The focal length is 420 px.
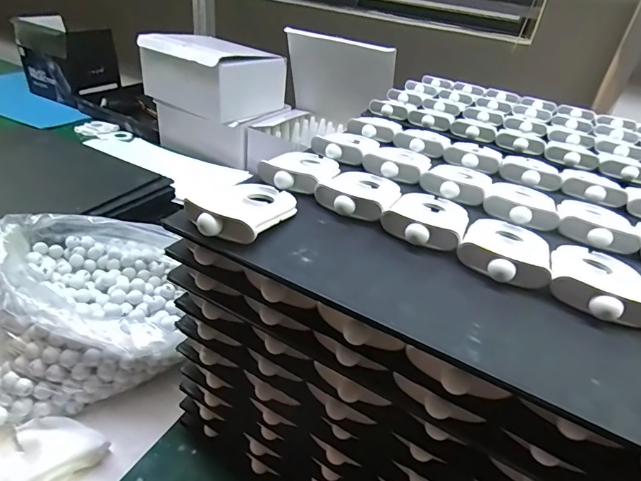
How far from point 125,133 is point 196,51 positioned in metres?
0.336

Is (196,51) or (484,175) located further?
(196,51)

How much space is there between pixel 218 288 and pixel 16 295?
225 millimetres

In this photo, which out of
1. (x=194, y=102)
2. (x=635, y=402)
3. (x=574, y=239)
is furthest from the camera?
(x=194, y=102)

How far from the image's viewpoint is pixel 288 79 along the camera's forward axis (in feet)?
2.935

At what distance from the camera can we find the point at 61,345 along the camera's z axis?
39.2cm

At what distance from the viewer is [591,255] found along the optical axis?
304mm

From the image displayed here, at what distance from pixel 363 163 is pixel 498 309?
20.0 cm

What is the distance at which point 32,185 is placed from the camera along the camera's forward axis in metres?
0.720

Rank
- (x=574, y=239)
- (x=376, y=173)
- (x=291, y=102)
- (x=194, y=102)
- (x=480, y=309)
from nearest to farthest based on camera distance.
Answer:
(x=480, y=309) → (x=574, y=239) → (x=376, y=173) → (x=194, y=102) → (x=291, y=102)

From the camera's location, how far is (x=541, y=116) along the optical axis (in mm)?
633

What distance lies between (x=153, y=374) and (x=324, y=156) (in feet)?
0.945

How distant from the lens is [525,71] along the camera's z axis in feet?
4.608

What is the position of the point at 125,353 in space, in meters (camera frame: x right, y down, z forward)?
(-0.187, 0.109, 0.400)

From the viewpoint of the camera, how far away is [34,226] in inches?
19.22

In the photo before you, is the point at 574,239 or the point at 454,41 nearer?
the point at 574,239

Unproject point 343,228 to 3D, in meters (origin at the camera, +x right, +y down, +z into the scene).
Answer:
(0.017, -0.009, 0.309)

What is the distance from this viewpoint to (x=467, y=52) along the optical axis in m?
1.467

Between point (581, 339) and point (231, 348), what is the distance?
24.2cm

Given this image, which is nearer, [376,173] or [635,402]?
[635,402]

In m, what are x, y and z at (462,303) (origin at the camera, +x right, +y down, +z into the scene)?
(0.086, 0.038, 0.251)

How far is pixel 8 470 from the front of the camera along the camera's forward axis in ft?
1.138

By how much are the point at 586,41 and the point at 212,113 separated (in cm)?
118.8
